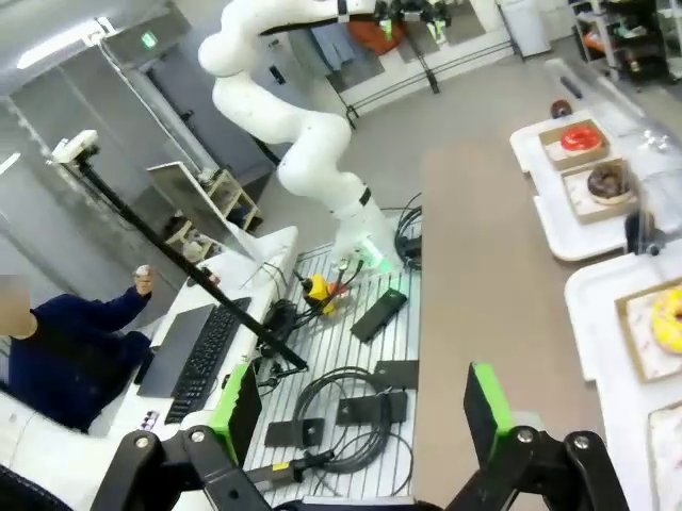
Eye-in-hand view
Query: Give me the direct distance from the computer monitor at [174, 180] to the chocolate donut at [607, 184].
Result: about 1.084 m
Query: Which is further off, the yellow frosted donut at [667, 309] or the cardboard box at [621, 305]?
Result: the cardboard box
